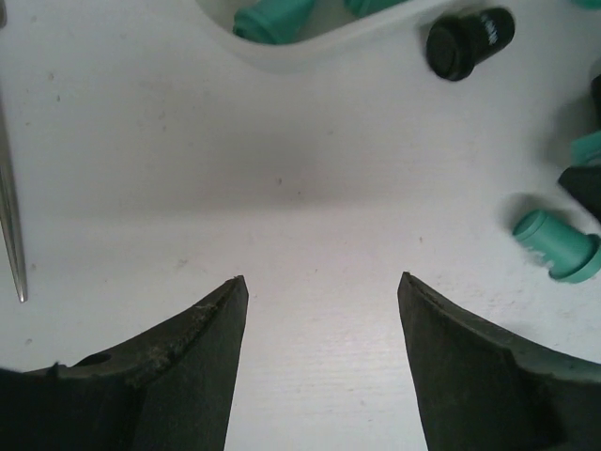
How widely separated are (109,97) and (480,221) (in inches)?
10.01

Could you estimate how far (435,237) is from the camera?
24.4 cm

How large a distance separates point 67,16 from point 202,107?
0.328ft

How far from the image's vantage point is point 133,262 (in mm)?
243

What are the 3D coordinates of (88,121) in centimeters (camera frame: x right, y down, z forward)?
(-13.6, -6.8, 23.3)

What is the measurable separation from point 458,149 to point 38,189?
0.28 metres

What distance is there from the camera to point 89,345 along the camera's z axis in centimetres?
24.8

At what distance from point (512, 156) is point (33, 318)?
338 mm

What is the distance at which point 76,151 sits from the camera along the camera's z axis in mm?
235

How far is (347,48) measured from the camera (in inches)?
9.09

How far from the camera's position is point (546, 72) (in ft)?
0.77

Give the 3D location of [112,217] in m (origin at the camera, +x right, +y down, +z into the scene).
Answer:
(-0.124, -0.006, 0.240)

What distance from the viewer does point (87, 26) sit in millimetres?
228

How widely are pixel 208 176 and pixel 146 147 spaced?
1.74 inches

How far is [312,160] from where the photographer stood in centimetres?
23.8

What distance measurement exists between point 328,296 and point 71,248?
0.17 meters

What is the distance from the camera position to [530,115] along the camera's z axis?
238mm

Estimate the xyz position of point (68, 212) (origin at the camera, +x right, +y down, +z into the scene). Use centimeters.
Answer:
(-15.3, -0.9, 23.9)
